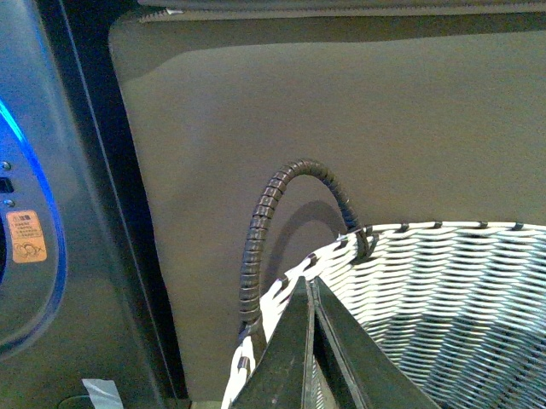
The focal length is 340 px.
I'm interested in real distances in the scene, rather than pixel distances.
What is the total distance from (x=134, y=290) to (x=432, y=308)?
325mm

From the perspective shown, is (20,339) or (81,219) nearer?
(81,219)

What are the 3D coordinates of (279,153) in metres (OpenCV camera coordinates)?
(0.005, -0.047, 0.292)

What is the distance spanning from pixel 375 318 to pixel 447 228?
0.398 ft

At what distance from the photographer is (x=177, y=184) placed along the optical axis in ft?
1.022

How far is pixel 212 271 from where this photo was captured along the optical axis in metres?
0.365

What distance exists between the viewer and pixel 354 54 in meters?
0.250

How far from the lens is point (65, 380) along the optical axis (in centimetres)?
44.3

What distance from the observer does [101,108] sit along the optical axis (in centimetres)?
28.2

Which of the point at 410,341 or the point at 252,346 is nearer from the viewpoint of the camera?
the point at 252,346

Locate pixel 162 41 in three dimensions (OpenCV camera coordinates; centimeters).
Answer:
(-8.3, -12.5, 25.1)

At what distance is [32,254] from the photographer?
1.110ft

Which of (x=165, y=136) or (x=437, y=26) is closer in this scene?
(x=437, y=26)

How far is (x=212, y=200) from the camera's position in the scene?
0.318 meters

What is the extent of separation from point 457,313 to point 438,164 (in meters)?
0.181

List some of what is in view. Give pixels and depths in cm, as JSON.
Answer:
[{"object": "orange sticker", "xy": [26, 236], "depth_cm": 32.7}, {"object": "dark wrapped handle", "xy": [260, 221], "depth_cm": 19.2}, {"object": "white woven basket", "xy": [426, 290], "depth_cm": 35.2}]

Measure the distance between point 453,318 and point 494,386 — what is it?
11.6 centimetres

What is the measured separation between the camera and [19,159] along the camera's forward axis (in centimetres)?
28.4
